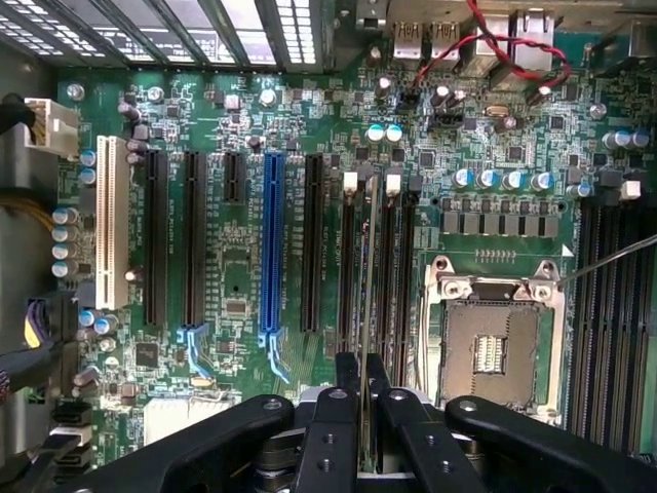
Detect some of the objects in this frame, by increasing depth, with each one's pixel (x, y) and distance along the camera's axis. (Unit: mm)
white power connector: [55, 128]; 189 mm
green motherboard: [495, 197]; 210 mm

